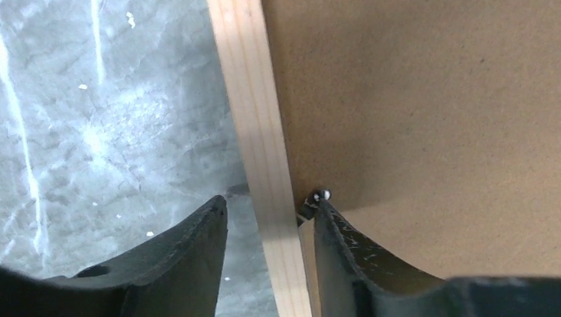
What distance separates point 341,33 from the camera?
120mm

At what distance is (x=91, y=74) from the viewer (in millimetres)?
127

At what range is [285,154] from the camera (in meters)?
0.115

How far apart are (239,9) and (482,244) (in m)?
0.152

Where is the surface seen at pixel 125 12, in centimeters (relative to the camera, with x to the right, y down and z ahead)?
(-4.9, -4.6, 11.8)

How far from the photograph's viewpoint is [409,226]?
0.536 ft

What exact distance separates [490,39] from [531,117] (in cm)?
3.8

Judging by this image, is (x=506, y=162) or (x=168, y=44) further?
(x=506, y=162)

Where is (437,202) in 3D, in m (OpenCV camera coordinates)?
(0.067, 0.019, 0.157)

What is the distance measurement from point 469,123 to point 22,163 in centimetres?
17.0

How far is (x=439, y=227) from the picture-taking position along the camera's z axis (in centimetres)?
16.4

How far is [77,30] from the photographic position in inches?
4.71

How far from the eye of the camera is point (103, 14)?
0.118 metres

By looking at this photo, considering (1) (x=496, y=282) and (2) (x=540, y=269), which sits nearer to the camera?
(1) (x=496, y=282)

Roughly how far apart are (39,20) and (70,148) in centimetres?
4.6

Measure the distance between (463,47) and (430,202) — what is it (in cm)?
6.5

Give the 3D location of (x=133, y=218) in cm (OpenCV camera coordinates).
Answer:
(-6.2, 2.6, 15.9)

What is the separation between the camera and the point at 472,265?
0.178 m

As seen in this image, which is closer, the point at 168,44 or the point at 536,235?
the point at 168,44

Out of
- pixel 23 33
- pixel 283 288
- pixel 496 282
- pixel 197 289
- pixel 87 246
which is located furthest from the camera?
pixel 87 246

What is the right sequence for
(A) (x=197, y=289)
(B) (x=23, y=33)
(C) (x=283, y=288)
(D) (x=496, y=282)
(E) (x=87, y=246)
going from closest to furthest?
(D) (x=496, y=282) < (A) (x=197, y=289) < (B) (x=23, y=33) < (C) (x=283, y=288) < (E) (x=87, y=246)

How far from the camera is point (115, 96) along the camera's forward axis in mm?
132
